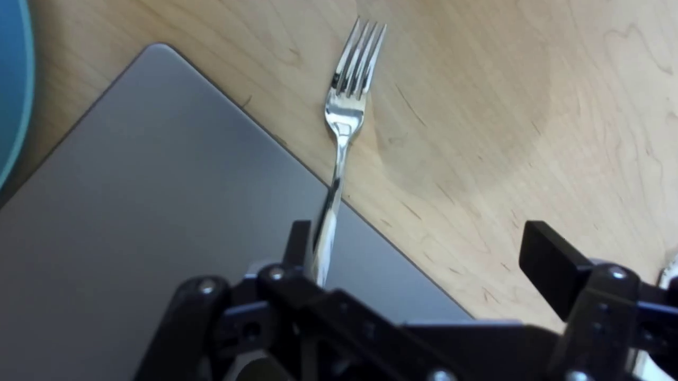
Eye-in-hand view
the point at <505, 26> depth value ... 0.234 m
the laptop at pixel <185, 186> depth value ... 0.204 m
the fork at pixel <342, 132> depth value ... 0.229 m
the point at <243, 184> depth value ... 0.211 m
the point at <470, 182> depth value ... 0.267 m
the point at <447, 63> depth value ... 0.233 m
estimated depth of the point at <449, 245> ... 0.282 m
